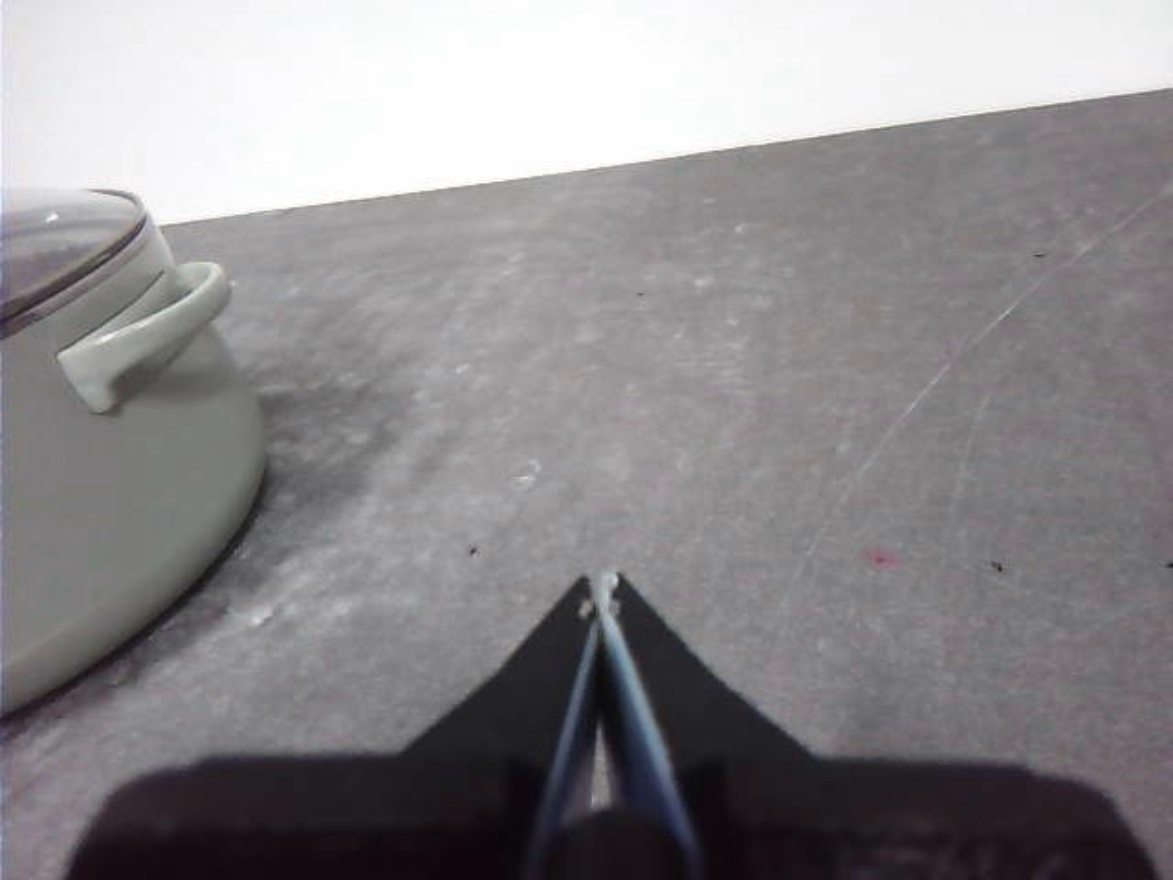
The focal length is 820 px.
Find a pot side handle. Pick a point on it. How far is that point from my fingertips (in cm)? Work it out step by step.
Where the fingertips would meet: at (600, 596), depth ≈ 13.4 cm
Pot side handle: at (120, 347), depth ≈ 27.6 cm
Ahead = object depth − fingertip depth = 27.6 − 13.4 = 14.2 cm
Right of the fingertips ≈ -16.0 cm
Down from the fingertips ≈ -5.6 cm
Total distance = √(ahead² + right² + down²) = √(14.2² + (-16.0)² + (-5.6)²) = 22.1 cm
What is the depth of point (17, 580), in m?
0.27
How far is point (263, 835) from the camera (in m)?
0.05
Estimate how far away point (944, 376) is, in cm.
37.7
